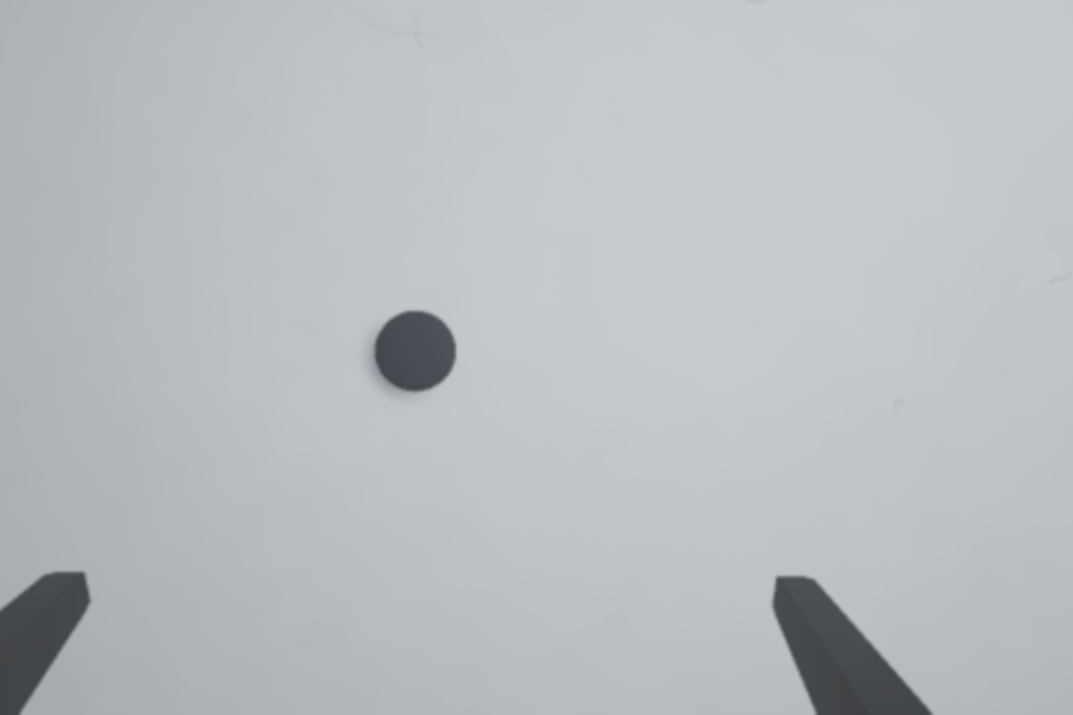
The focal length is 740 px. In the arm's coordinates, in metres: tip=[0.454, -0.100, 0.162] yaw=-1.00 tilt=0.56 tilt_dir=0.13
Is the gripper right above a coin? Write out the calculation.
Coin: at (415, 350)
Going straight down, the gripper lands at: (377, 530)
Gap right in the image ≈ 0.009 m
Gap up in the image ≈ 0.045 m
Image right, in the arm's axes = (cos(yaw), sin(yaw)) = (cos(-1.00), sin(-1.00)) = (0.540, -0.841)
Image up, in the arm's axes = (-sin(yaw), cos(yaw)) = (0.841, 0.540)
Move = gap right * image right + gap up * image up = 0.009 * (0.540, -0.841) + 0.045 * (0.841, 0.540) = (0.043, 0.017) m
New position = tip + move = (0.454, -0.100) + (0.043, 0.017) = (0.497, -0.083) m
Distance to move = sqrt(0.043^2 + 0.017^2) = 0.046 m
Lined up (within 0.02 m)? 0.046 >= 0.02, so no
